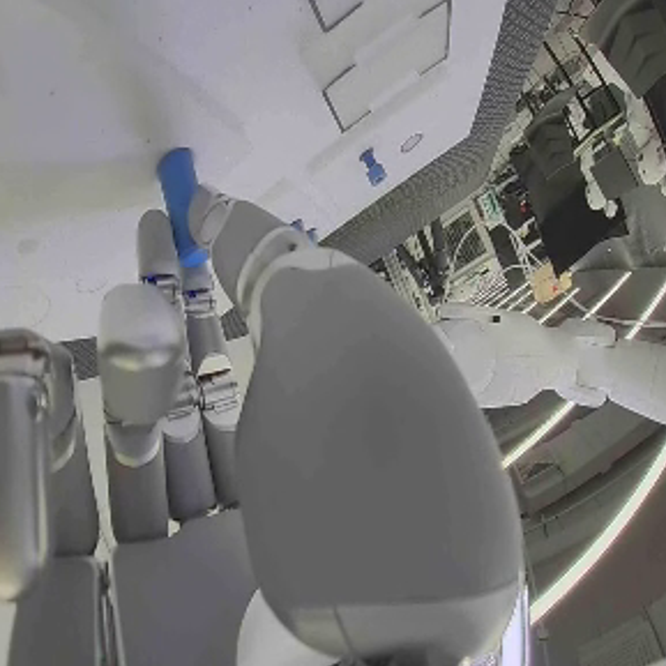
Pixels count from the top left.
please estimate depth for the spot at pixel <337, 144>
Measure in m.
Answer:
0.186 m
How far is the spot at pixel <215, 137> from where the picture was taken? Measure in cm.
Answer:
12.2 cm
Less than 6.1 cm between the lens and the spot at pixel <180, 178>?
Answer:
nope
